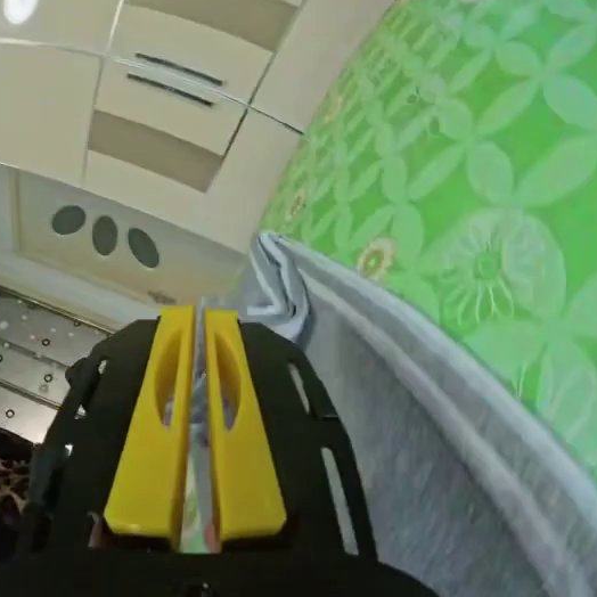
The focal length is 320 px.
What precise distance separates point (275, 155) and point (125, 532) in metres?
1.10

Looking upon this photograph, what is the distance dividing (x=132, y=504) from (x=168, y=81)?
3.636ft

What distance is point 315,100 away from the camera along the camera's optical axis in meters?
0.91

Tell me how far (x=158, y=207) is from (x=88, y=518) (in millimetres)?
1247

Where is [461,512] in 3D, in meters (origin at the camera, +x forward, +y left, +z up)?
(0.115, -0.079, -0.087)

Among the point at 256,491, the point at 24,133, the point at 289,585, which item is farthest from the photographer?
the point at 24,133

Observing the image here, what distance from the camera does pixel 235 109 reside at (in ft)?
2.98

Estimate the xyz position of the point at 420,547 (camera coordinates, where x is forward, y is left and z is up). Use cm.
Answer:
(11.9, -6.7, -11.0)

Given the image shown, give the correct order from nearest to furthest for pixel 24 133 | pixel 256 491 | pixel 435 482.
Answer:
pixel 256 491, pixel 435 482, pixel 24 133

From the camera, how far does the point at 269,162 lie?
102.7cm

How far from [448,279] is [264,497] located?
177 millimetres

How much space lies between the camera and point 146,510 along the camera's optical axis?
0.05 meters

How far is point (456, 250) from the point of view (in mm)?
199

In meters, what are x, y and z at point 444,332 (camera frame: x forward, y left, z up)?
(0.176, -0.084, -0.016)

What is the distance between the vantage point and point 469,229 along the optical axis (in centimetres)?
19.5

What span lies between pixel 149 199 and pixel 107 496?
1239mm

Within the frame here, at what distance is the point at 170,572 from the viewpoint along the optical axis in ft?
0.12

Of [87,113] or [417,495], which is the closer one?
[417,495]

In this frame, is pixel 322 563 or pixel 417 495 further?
pixel 417 495

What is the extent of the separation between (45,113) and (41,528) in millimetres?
1332

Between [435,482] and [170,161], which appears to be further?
[170,161]

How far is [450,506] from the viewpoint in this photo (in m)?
0.12

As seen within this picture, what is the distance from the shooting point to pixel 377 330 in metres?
0.21
